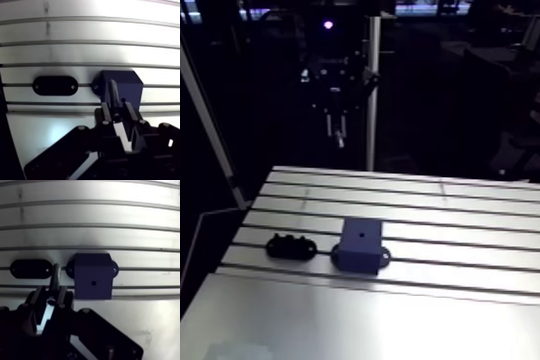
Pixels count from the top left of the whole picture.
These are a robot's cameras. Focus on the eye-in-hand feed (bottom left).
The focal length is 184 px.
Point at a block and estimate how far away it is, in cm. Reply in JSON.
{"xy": [93, 275], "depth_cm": 34.8}
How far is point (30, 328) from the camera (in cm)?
12.6
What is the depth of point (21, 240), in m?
0.387
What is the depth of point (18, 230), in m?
0.377
